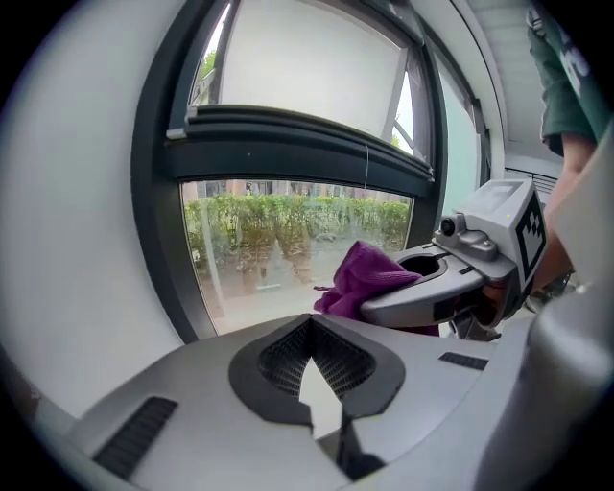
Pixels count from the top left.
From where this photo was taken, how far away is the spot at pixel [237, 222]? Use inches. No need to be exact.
Its depth is about 15 in.

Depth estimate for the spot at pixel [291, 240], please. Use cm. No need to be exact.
It's 46 cm away.

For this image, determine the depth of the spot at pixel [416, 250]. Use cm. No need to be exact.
The camera is 14 cm from the spot at pixel [416, 250].

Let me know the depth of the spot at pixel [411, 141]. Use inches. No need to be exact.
It's roughly 20 in from the lens.

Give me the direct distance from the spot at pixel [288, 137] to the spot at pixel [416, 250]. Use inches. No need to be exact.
~11 in

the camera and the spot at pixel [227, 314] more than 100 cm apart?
No

